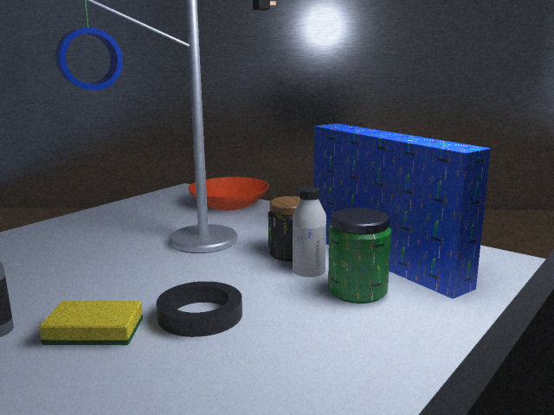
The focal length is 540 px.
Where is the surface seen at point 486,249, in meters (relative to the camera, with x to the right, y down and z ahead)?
(0.361, 0.072, 0.940)

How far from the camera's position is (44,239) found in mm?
1013

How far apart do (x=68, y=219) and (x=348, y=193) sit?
59.7 centimetres

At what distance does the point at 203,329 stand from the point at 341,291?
0.653 ft

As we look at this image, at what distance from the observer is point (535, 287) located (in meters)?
0.436

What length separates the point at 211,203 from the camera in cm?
114.2

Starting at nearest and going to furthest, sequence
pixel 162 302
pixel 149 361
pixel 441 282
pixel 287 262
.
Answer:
pixel 149 361 < pixel 162 302 < pixel 441 282 < pixel 287 262

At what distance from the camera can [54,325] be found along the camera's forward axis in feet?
2.119

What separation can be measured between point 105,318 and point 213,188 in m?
0.633

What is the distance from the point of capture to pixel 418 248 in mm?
794

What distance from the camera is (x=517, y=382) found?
383 millimetres

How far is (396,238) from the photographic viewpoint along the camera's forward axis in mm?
826

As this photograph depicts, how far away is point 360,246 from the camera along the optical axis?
0.719m

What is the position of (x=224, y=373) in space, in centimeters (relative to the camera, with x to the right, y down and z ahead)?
(-5.7, 18.1, 59.2)

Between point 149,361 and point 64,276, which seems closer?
point 149,361

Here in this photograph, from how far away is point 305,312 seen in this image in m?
0.725

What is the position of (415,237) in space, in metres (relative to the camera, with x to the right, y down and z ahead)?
(0.202, 0.044, 0.795)

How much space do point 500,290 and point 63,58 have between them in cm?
72.3

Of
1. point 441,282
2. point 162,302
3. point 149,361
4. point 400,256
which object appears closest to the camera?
point 149,361

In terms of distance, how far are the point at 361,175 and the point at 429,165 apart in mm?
138

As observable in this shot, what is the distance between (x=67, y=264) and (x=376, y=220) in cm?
50.9

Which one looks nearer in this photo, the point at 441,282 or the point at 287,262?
the point at 441,282

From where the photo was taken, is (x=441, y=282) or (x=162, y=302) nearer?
(x=162, y=302)
